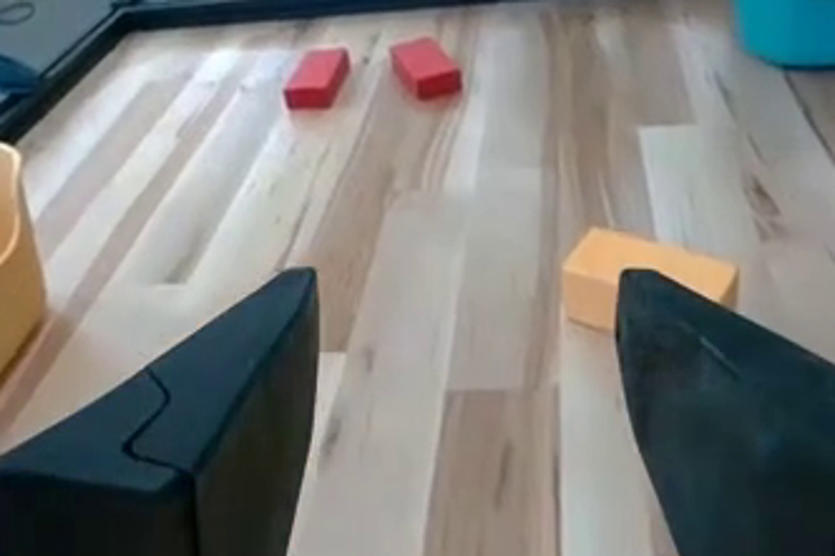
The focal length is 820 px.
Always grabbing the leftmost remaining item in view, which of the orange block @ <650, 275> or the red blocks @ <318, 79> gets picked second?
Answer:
the orange block
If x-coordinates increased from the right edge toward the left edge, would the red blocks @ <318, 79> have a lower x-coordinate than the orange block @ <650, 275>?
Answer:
no
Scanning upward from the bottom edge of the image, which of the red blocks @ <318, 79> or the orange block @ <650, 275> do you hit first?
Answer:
the orange block
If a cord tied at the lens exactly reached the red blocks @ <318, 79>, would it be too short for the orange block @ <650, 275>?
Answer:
no
